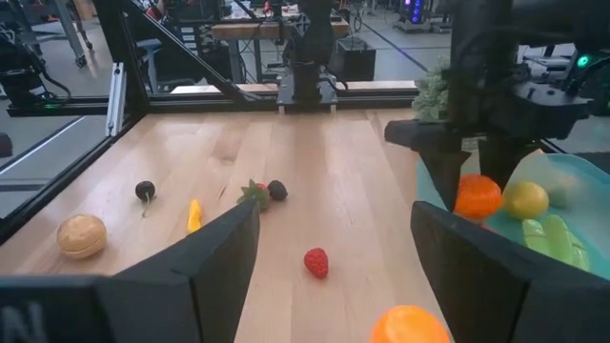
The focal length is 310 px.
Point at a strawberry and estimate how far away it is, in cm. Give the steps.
Location: (316, 262)
Edge pixels: (315, 248), (315, 277)
Apparent size = 277 − 248 = 29 px
Real size ≈ 2.8 cm
Distance from the camera = focal length × real size / apparent size = 310 × 2.8 / 29 = 29.9 cm
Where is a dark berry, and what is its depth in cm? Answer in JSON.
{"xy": [144, 191], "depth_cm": 39.7}
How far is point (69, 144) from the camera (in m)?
2.379
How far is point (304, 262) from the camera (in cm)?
30.6
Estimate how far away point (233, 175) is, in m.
0.454
